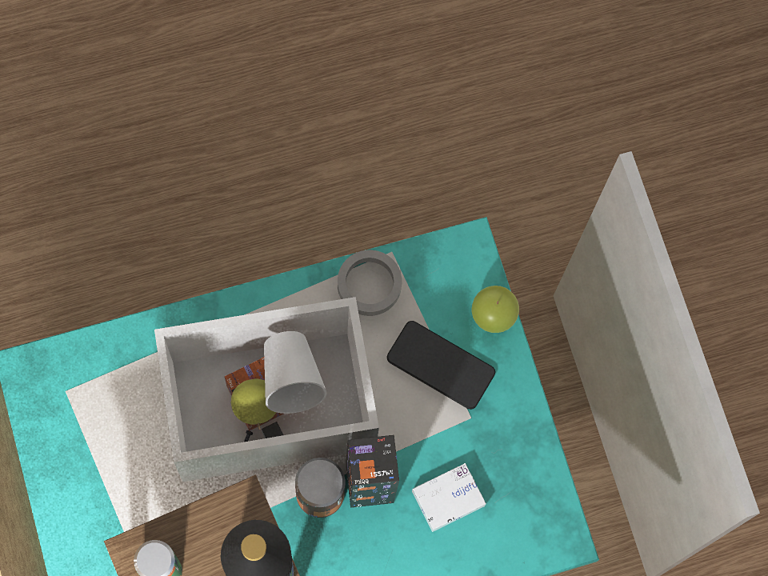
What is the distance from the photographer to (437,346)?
2.75 metres

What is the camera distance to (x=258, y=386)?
8.502ft

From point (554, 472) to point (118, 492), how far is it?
2.199 feet

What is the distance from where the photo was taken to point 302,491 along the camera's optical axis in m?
2.58

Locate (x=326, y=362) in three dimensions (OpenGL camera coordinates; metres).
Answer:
(-0.091, -0.116, -2.743)

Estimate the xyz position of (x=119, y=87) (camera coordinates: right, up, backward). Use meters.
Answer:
(-0.547, 0.415, -3.631)

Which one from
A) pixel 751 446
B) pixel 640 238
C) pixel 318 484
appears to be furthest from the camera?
pixel 751 446

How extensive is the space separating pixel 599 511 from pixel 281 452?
102.4 cm

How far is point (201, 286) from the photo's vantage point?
352.0cm

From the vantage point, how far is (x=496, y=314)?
106.66 inches

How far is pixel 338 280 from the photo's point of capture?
2.76 meters

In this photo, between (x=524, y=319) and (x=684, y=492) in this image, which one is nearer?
(x=684, y=492)

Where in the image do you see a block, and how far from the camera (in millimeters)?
(272, 430), 2683 millimeters

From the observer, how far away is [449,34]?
3689 mm

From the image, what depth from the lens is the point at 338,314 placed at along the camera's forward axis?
2633 millimetres

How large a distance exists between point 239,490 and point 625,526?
120.0 centimetres

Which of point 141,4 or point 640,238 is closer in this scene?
point 640,238

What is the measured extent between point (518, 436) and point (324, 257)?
36.66 inches

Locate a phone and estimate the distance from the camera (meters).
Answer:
[441, 365], 2.742 meters
